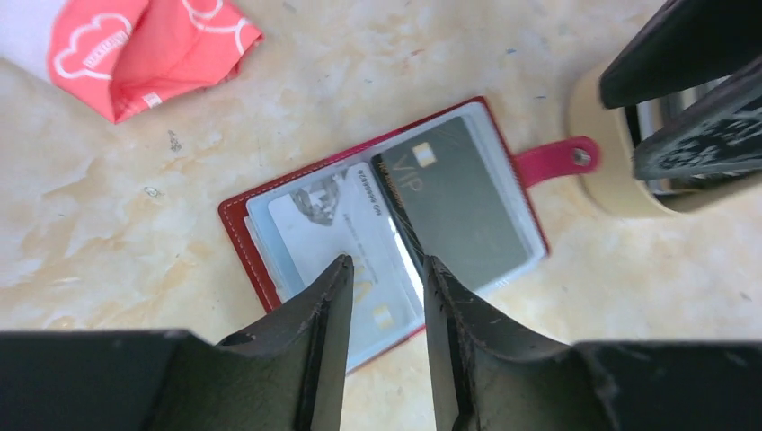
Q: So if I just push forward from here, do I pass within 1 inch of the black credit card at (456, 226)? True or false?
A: False
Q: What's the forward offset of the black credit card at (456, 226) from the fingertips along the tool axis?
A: About 0.043 metres.
